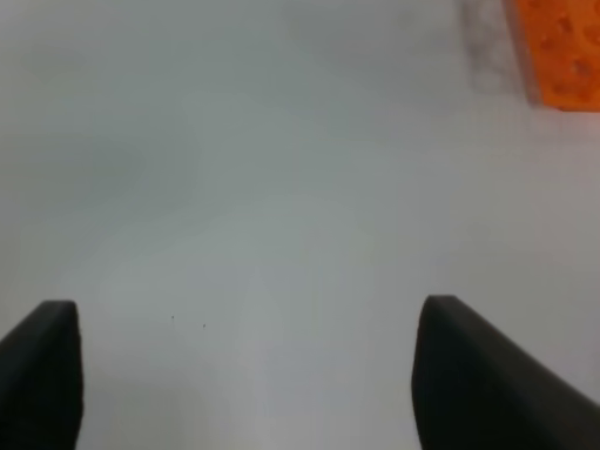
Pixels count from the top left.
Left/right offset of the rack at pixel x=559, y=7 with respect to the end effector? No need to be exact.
21 cm to the right

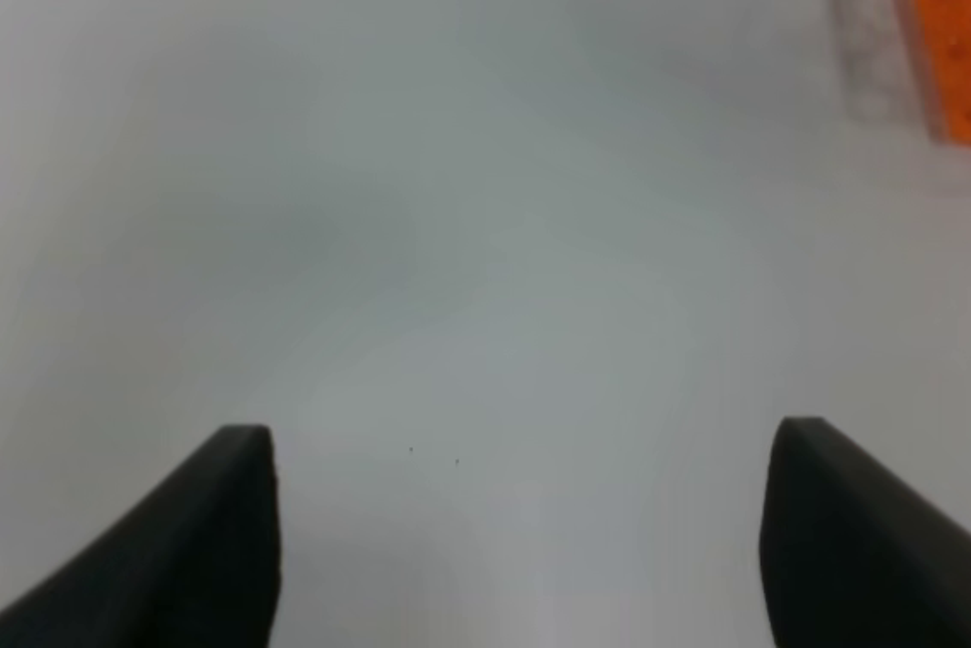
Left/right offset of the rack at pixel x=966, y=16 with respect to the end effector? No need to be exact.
20 cm to the right

